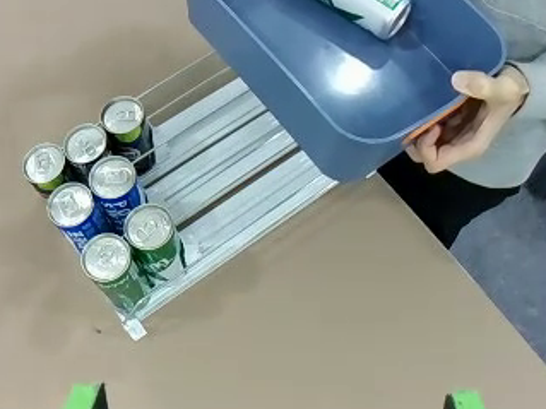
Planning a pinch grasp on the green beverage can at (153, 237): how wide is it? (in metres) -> 0.049
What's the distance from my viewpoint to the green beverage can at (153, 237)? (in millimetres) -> 621
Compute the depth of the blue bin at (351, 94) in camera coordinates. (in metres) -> 0.583
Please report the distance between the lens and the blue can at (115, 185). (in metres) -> 0.641
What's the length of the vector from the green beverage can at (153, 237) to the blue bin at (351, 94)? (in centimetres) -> 24.4
